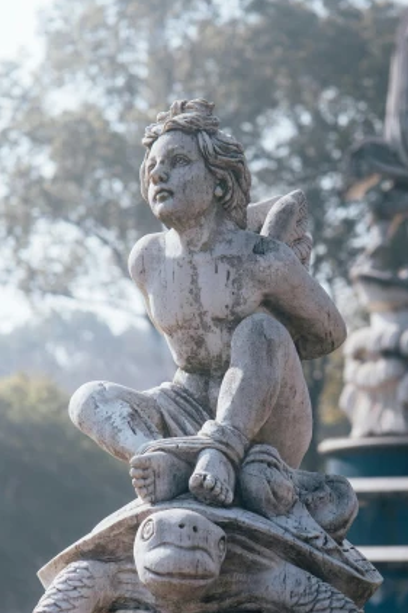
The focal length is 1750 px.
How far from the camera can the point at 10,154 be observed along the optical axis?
31.2 m

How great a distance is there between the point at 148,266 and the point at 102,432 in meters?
0.64

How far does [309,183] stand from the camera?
29.7 metres

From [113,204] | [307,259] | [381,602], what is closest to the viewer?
[307,259]

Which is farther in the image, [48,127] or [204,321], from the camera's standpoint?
[48,127]

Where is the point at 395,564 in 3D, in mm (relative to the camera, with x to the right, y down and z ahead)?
(1345, 1808, 12319)

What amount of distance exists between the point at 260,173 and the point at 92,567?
24.6 meters

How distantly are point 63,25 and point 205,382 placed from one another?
2626 cm

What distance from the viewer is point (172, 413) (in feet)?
19.5

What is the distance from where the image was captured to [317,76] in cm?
3057

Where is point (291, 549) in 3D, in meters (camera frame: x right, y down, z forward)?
(0.27, 0.75, 5.41)

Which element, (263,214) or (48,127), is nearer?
(263,214)

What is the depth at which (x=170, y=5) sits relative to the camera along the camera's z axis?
3110 centimetres

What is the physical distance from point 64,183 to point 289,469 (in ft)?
80.7

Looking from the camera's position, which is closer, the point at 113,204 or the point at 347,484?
the point at 347,484

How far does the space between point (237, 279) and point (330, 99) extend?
25098mm

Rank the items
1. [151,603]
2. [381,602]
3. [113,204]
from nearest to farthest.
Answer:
[151,603] → [381,602] → [113,204]

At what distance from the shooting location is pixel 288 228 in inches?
246

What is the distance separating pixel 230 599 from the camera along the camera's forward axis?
5307 millimetres

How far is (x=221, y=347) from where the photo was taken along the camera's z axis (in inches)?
234

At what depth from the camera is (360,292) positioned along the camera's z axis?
16.1 metres

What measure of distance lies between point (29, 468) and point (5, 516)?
6.28 ft

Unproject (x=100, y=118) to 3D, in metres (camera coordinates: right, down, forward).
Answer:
(-1.78, -3.24, 30.18)
